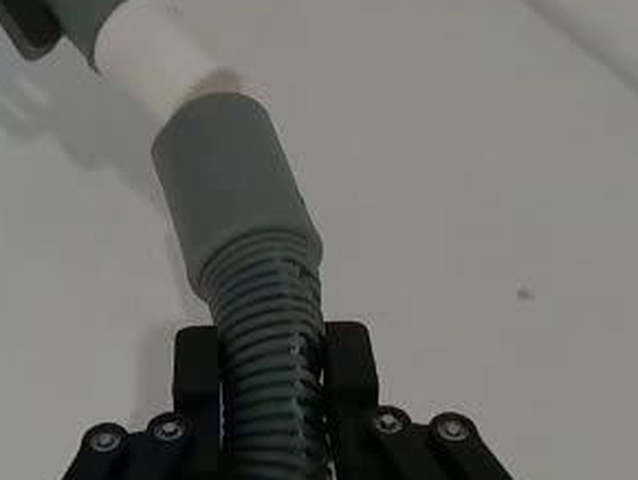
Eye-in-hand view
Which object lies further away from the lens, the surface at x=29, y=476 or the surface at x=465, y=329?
The surface at x=465, y=329 is the farther one.

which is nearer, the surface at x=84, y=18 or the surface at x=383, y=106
The closer one is the surface at x=84, y=18.

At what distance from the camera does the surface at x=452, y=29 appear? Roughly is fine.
About 38 centimeters from the camera.

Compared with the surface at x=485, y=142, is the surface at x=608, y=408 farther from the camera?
no

